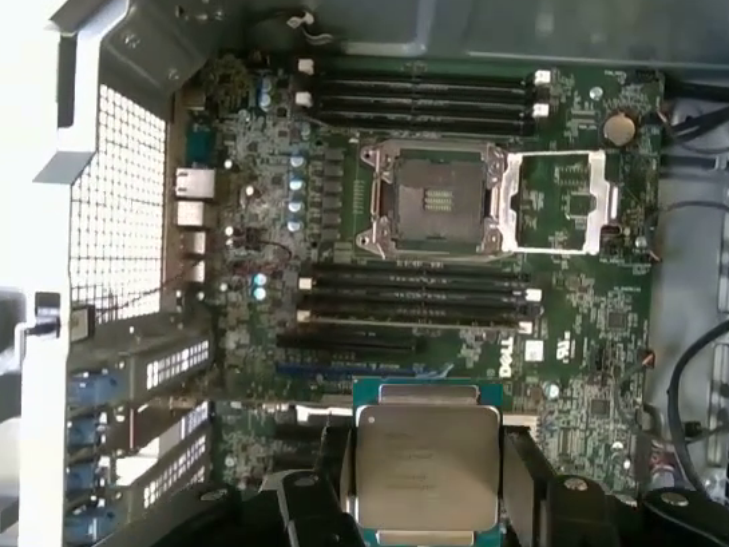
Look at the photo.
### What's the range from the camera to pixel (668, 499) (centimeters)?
10.3 cm

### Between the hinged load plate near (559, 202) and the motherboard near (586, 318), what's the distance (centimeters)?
7.9 cm

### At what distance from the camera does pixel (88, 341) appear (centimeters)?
22.6 cm

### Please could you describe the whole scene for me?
The view looks down into an open computer case with a green circuit board inside. A black gripper at the bottom of the picture holds a square processor with a metal lid, while the socket farther up the board has its frame open. Cables run along the right side, and a bright perforated metal panel is on the left.

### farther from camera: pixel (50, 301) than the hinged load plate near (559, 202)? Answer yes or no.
no

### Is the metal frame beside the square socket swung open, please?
Yes, it is open.

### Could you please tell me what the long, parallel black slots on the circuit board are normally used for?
Holding memory modules.

